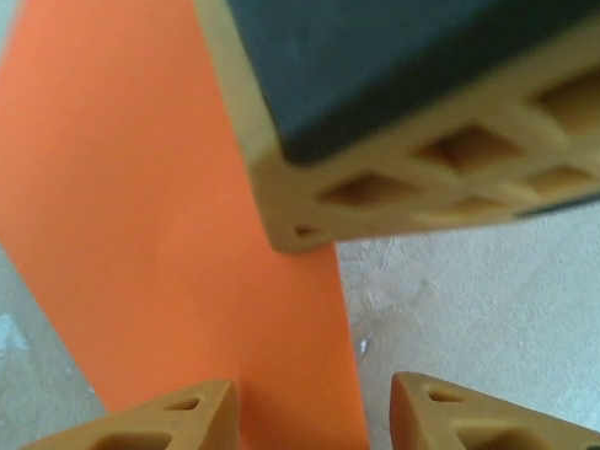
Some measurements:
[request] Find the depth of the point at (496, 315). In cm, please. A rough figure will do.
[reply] Roughly 13 centimetres
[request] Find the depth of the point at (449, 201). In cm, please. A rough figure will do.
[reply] Roughly 5 centimetres
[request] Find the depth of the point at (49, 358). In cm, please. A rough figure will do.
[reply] Roughly 14 centimetres
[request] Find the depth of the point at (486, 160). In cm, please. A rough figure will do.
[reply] Roughly 4 centimetres
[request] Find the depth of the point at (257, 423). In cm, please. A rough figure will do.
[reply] Roughly 10 centimetres
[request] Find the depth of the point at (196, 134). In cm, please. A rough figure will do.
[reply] Roughly 10 centimetres
